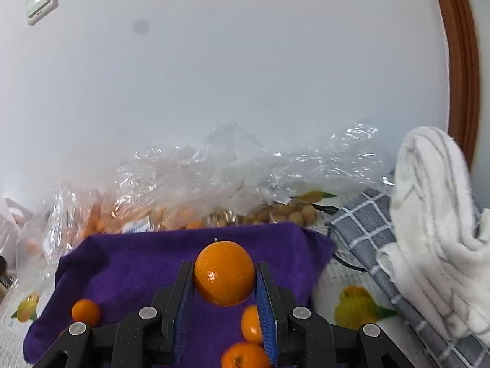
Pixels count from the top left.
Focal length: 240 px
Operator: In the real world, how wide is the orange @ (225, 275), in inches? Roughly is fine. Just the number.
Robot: 1
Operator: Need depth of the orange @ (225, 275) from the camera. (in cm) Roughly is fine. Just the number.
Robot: 10
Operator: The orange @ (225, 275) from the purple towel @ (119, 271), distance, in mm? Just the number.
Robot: 274
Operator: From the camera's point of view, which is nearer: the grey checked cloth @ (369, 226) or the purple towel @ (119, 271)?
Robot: grey checked cloth
